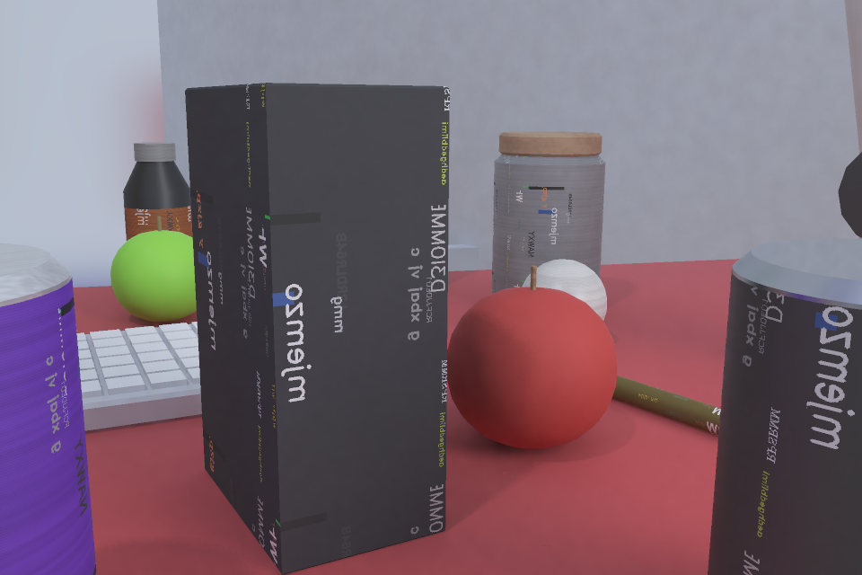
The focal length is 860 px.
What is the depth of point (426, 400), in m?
0.282
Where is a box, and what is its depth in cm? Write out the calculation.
Pixel: (323, 310)
Opposite edges: (317, 84), (317, 565)
Span in the image = 565 - 84 = 481 px
Physical span ≈ 15.0 cm
Distance from the camera = focal length · physical span / span in the image = 860 · 15.0 / 481 = 26.8 cm
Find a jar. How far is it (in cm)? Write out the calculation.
Pixel: (546, 203)
Opposite edges: (493, 211), (602, 214)
Span in the image = √((602 - 493)² + (214 - 211)²) = 109 px
Physical span ≈ 7.5 cm
Distance from the camera = focal length · physical span / span in the image = 860 · 7.5 / 109 = 59.2 cm
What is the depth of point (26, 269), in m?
0.180
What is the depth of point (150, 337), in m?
0.479
